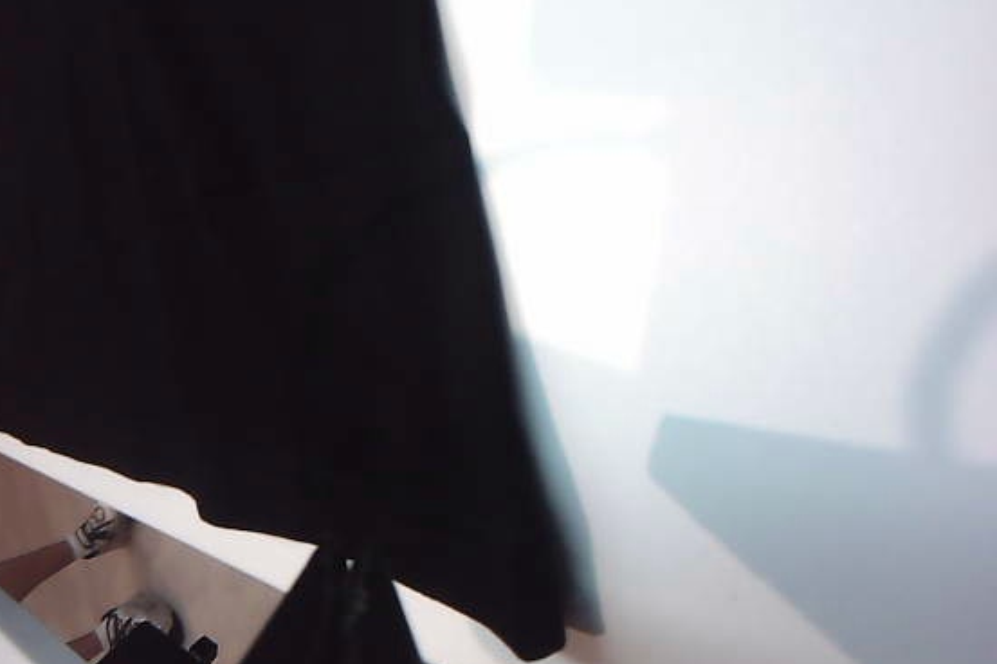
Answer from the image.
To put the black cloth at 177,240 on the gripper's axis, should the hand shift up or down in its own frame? It's down.
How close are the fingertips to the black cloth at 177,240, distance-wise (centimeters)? About 13.4 centimeters straight-line.
